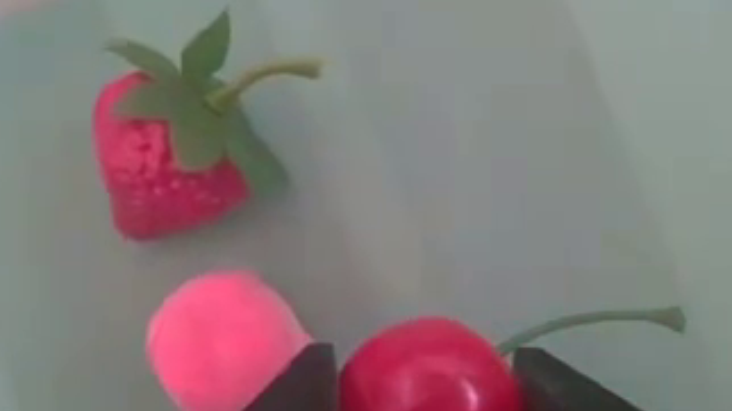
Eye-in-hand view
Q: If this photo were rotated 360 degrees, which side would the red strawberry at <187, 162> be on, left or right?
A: left
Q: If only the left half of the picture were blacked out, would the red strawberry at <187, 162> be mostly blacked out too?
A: yes
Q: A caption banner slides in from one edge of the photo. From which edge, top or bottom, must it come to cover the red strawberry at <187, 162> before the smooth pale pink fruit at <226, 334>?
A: top
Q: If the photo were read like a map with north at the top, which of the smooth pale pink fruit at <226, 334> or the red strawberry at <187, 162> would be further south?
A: the smooth pale pink fruit
